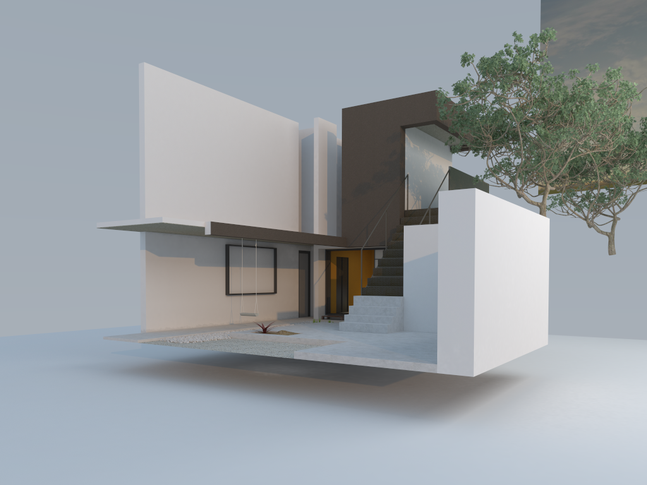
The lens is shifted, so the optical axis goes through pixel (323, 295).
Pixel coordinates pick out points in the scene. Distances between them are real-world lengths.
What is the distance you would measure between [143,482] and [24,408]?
390cm

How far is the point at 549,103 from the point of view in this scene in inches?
459

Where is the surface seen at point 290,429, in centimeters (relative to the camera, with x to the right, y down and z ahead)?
(-41, 166, 690)

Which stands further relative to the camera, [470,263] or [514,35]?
[514,35]

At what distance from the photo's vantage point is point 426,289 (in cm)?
1164

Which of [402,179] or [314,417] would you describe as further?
[402,179]

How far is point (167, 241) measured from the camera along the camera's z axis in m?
12.6

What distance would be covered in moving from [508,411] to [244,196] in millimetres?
9258

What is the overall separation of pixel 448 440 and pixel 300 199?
39.7 feet

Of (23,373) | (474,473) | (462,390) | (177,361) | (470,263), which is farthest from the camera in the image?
(177,361)

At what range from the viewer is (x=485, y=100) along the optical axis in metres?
13.2

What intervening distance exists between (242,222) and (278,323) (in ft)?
9.22

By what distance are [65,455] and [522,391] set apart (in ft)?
22.6

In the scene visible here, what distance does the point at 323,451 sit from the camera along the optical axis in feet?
19.8

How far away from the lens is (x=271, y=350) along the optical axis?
31.4ft

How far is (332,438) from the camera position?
6.52 m

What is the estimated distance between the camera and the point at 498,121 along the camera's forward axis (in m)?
12.3

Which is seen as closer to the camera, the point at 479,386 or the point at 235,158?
the point at 479,386

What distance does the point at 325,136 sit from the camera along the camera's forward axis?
1630 centimetres

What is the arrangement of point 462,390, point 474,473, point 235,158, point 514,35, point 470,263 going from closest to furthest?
1. point 474,473
2. point 470,263
3. point 462,390
4. point 514,35
5. point 235,158

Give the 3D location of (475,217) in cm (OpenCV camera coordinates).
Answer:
(189, -97, 695)

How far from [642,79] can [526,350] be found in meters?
17.5

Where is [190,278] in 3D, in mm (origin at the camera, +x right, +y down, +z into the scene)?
(-3132, -386, 13134)
